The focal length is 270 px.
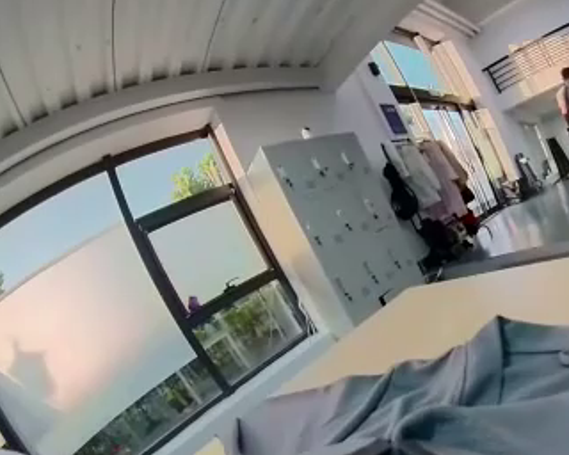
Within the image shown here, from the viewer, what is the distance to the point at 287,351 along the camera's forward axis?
225.8 centimetres

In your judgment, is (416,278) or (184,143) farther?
(184,143)

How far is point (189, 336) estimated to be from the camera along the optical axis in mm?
2094

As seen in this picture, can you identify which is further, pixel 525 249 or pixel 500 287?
pixel 525 249

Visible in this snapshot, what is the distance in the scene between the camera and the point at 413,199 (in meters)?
2.64

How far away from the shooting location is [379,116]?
3308 mm

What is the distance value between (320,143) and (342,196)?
475mm

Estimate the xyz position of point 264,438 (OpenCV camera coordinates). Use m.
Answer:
(-0.050, 0.268, 0.300)

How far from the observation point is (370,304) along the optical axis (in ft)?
6.19

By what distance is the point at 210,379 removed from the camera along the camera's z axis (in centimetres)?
204.5

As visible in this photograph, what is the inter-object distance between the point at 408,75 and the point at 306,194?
4.01 metres

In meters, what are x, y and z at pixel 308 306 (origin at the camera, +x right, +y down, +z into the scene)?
(0.186, 0.683, 2.330)

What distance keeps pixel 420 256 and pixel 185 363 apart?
251.3cm

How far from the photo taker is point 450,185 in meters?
2.74

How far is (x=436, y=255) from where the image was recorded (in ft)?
8.81

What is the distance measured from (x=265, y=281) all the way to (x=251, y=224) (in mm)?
521

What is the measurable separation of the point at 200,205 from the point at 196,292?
733mm

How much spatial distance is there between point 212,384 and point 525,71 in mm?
8240

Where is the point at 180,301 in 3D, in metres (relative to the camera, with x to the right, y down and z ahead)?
(-0.848, 0.538, 2.200)

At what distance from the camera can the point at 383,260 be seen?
6.772 feet

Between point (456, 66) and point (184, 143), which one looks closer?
point (184, 143)

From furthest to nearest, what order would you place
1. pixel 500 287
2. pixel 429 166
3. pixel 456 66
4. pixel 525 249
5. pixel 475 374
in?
pixel 456 66
pixel 429 166
pixel 525 249
pixel 500 287
pixel 475 374

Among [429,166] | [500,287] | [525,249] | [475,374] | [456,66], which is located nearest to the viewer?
[475,374]
